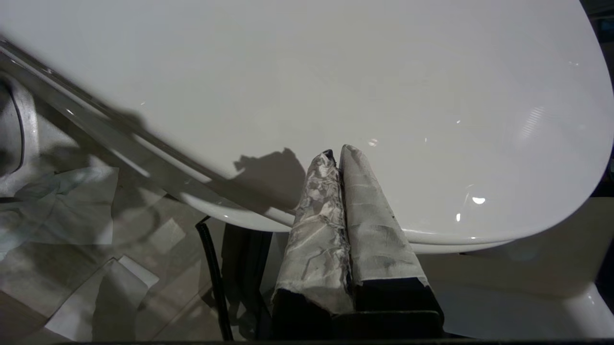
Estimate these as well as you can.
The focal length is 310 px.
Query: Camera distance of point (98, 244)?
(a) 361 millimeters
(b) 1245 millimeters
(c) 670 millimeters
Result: (c) 670 millimeters
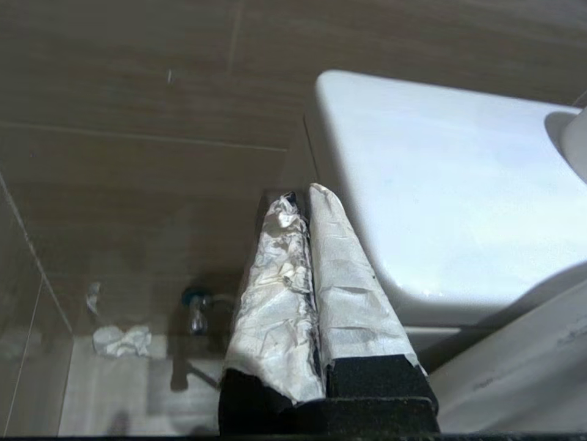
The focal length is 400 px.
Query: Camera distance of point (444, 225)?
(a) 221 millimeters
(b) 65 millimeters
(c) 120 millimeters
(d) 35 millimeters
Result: (a) 221 millimeters
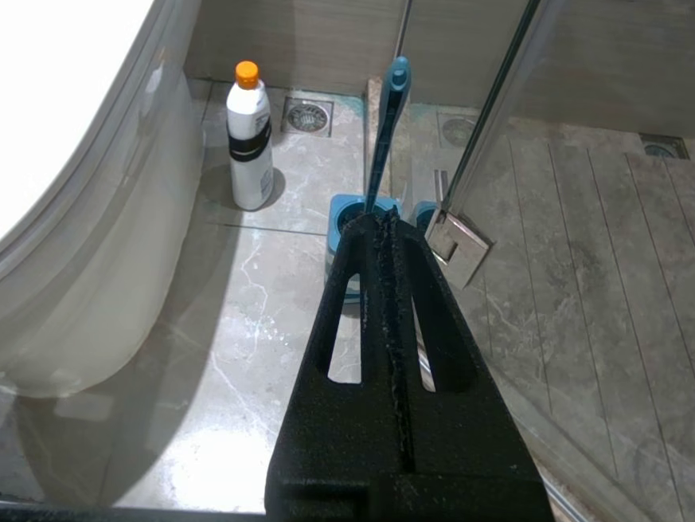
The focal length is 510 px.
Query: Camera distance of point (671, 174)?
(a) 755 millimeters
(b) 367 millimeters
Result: (b) 367 millimeters
